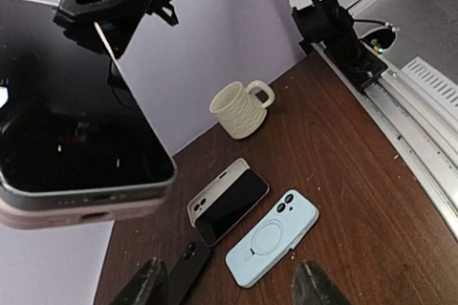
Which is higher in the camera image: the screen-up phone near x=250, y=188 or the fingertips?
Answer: The screen-up phone near x=250, y=188.
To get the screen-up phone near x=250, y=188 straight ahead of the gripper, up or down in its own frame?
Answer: down
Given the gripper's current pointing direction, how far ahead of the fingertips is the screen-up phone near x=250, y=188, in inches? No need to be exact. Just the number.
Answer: 15
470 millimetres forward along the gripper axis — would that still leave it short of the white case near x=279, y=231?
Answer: No.
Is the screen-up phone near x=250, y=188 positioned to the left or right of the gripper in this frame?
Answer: right
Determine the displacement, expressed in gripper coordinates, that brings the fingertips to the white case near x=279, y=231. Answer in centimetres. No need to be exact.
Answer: 7 right; 24 down; 25 forward
